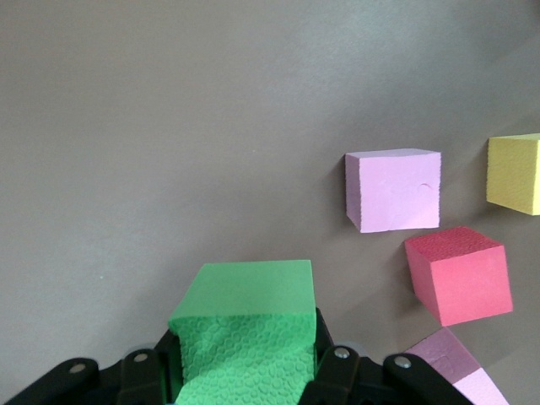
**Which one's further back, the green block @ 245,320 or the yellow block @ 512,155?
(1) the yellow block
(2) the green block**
1

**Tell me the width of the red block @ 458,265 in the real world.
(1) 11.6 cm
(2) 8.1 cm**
2

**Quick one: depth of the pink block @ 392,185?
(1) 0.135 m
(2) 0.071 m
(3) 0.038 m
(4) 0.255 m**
4

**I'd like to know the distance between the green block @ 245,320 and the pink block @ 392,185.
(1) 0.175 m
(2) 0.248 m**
1

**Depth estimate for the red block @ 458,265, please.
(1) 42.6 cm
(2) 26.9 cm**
2

